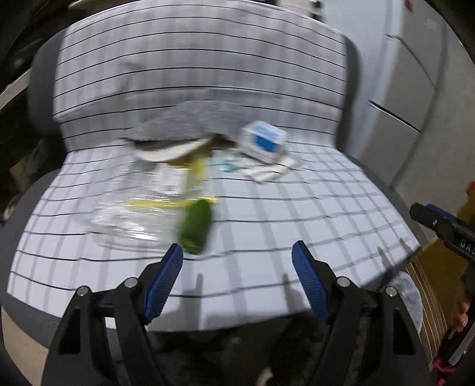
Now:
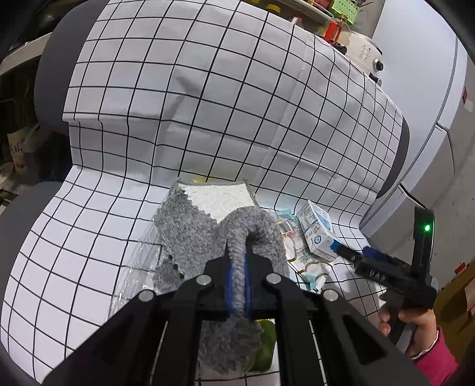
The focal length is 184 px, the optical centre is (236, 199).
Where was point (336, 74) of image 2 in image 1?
[249, 17]
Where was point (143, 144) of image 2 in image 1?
[114, 115]
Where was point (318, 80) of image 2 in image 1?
[231, 26]
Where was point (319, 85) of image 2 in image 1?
[233, 30]
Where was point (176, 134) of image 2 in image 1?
[134, 99]
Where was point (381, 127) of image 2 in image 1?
[317, 47]
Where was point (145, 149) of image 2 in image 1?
[116, 119]
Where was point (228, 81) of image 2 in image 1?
[158, 52]
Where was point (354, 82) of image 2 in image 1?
[271, 18]
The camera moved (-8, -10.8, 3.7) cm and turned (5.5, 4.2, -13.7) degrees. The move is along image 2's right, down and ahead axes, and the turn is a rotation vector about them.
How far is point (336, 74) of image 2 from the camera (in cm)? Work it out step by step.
Same point in image 1: (249, 17)
Lens distortion: too large to triangulate
Depth by eye ≈ 22.1 cm
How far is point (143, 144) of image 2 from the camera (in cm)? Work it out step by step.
Same point in image 1: (114, 115)
Lens distortion: too large to triangulate
Depth by eye ≈ 22.4 cm
